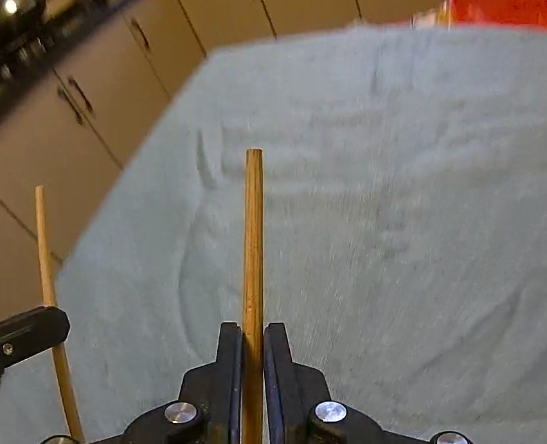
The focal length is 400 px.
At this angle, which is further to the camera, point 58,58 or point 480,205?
point 58,58

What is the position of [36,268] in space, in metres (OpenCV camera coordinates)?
(-0.638, 0.123, 0.928)

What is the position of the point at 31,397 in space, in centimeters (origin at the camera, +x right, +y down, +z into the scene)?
(-20.2, 14.9, 26.5)

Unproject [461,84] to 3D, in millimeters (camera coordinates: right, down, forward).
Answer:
(204, -147, 372)

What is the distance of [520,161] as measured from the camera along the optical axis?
0.284 meters

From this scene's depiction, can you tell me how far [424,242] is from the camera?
0.872 ft

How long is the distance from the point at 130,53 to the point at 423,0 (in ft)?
3.531

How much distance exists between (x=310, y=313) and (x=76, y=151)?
103.0 centimetres

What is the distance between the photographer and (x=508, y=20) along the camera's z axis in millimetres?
700

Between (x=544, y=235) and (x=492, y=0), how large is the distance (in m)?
0.782

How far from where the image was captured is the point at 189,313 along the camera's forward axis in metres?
0.283

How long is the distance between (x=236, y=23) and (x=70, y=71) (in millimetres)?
772

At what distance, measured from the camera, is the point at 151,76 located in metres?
1.345

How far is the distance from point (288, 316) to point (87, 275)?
0.204 metres

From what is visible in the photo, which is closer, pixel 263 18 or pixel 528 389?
pixel 528 389

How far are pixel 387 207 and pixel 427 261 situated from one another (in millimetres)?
58

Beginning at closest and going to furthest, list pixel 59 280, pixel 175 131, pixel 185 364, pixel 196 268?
1. pixel 185 364
2. pixel 196 268
3. pixel 59 280
4. pixel 175 131

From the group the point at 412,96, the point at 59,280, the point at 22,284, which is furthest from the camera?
the point at 22,284

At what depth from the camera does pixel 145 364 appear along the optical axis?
263 millimetres

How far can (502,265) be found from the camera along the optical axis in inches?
9.23

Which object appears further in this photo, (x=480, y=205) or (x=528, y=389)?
(x=480, y=205)

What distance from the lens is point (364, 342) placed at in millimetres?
232

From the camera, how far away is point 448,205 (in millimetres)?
280
